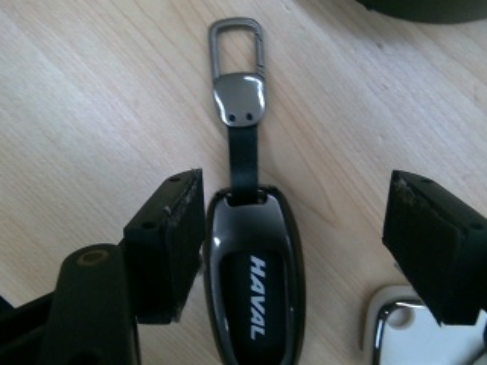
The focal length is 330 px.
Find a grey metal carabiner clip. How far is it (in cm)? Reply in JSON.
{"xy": [239, 87], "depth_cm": 12.7}
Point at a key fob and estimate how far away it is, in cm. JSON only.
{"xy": [254, 276], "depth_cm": 12.9}
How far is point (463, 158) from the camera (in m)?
0.14
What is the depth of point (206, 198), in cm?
14.2
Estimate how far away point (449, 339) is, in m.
0.14
